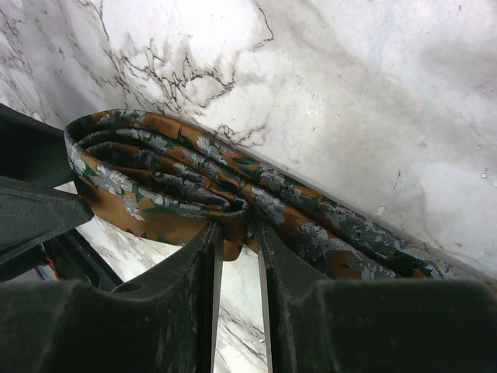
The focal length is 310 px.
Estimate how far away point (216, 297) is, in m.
0.132
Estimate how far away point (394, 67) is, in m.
0.098
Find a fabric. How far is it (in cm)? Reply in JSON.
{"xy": [154, 175], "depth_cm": 15.2}
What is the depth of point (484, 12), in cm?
8.2
